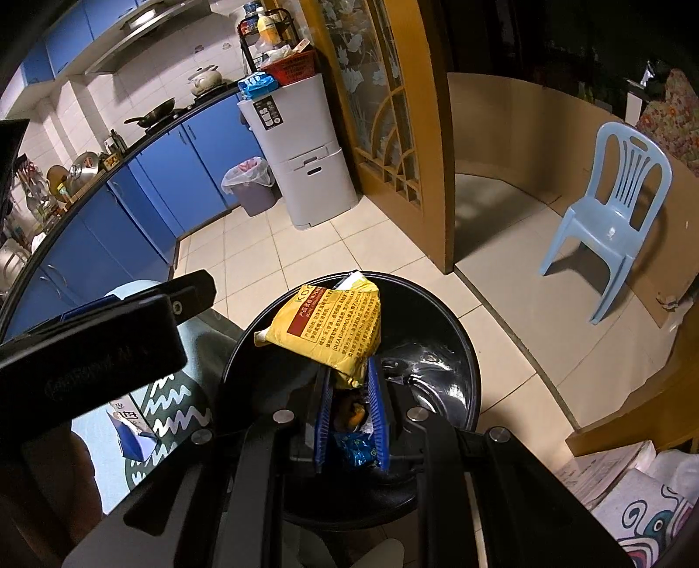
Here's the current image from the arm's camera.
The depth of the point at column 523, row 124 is 87.5 cm.
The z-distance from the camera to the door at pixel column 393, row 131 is 71.4 cm.
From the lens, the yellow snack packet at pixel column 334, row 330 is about 11.9 cm away.
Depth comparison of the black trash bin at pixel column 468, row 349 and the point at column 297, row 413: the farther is the black trash bin at pixel column 468, row 349.
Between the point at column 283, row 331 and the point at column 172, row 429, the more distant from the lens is the point at column 172, row 429.
